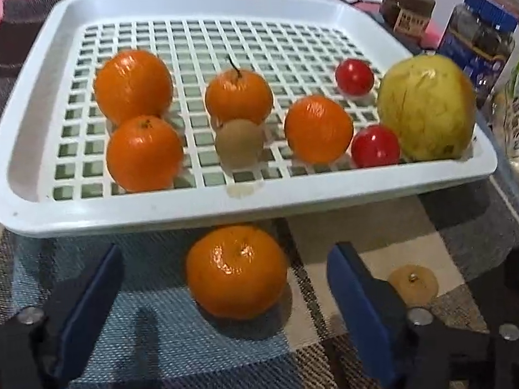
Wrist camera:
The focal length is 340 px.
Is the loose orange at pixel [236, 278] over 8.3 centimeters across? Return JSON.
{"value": false}
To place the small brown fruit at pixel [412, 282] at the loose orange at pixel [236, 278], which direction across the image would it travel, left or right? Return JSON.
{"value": "left"}
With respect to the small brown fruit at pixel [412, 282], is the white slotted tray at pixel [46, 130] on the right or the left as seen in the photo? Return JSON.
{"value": "left"}
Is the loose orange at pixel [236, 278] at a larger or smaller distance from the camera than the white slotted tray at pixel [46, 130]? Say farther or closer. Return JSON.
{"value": "closer"}
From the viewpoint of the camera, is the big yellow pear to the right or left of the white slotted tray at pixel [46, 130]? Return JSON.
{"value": "right"}
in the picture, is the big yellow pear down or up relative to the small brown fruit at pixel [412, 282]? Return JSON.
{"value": "up"}
